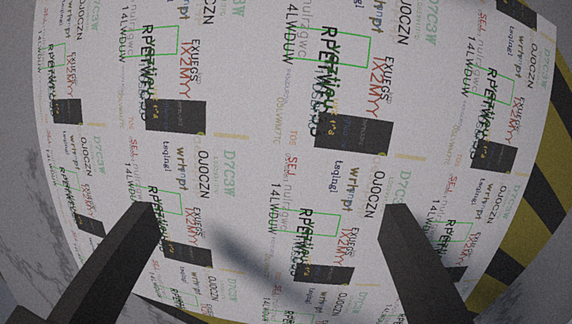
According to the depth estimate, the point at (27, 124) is 0.109 m from the camera.
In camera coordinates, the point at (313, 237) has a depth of 0.115 m.
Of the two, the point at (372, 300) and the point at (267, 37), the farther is the point at (372, 300).
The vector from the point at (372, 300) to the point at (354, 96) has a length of 0.115 m.
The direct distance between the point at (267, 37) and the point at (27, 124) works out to 0.173 m.
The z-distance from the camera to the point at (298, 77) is 0.091 m.
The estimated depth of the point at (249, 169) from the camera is 0.105 m.
